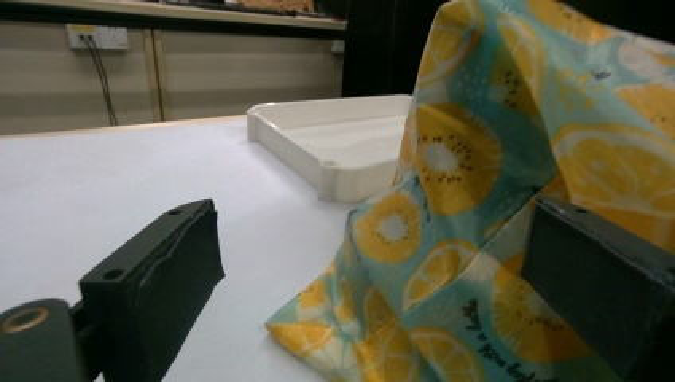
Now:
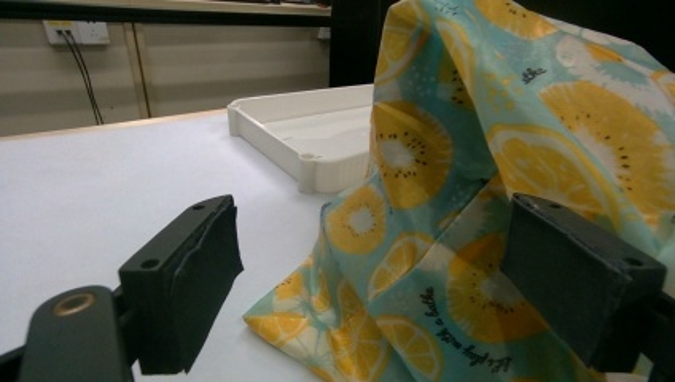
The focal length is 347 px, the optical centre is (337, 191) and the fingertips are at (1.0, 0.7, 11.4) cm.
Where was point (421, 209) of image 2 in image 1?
[465, 216]
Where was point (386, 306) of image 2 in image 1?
[422, 318]
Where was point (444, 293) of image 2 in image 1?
[489, 306]
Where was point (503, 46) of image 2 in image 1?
[567, 47]
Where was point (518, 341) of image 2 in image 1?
[566, 361]
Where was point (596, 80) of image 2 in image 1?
[667, 84]
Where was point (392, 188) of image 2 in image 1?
[434, 193]
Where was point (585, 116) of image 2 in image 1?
[659, 120]
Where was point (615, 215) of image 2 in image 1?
out of view
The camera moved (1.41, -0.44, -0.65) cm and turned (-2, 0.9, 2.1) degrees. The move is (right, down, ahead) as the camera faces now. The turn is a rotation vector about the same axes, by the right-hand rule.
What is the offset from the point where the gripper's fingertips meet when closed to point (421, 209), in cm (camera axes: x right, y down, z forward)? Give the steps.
Same point in image 1: (465, 216)
Lens distortion: small
Without the rotation = (465, 216) rotated by (2, -0.9, -2.1) degrees = (459, 199)
Shift in x = 459 − 421 = 38 px
Pixels from centre = 459 − 337 = 122 px
Depth = (focal length × move right − pixels from centre × move ahead) ÷ shift = (347 × 1.41 − 122 × (-0.65)) ÷ 38 = (489.27 − (-79.3)) ÷ 38 = 568.57 ÷ 38 = 15.0 cm
Right of the camera = (x − centre x) × depth ÷ focal length = (421 − 337) × 15.0 ÷ 347 = 3.6 cm
Down from the camera = (y − centre y) × depth ÷ focal length = (209 − 191) × 15.0 ÷ 347 = 0.8 cm
From the fingertips = (right, down, depth) − fingertips = (3.6, 0.8, 15.0) − (1.0, 0.7, 11.4) = (2.6, 0.1, 3.6) cm
If I closed now, would that point be between the fingertips? no
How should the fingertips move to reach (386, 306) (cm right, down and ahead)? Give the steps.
Same point in image 1: (422, 318)
Lens distortion: small
Without the rotation = (422, 318) rotated by (2, -0.9, -2.1) degrees = (420, 301)
Shift in x = 420 − 386 = 34 px
Pixels from centre = 420 − 337 = 83 px
Depth = (focal length × move right − pixels from centre × move ahead) ÷ shift = (347 × 1.41 − 83 × (-0.65)) ÷ 34 = (489.27 − (-53.95)) ÷ 34 = 543.22 ÷ 34 = 16.0 cm
Right of the camera = (x − centre x) × depth ÷ focal length = (386 − 337) × 16.0 ÷ 347 = 2.3 cm
Down from the camera = (y − centre y) × depth ÷ focal length = (306 − 191) × 16.0 ÷ 347 = 5.3 cm
From the fingertips = (right, down, depth) − fingertips = (2.3, 5.3, 16.0) − (1.0, 0.7, 11.4) = (1.3, 4.6, 4.6) cm
If I closed now, would that point be between the fingertips? no
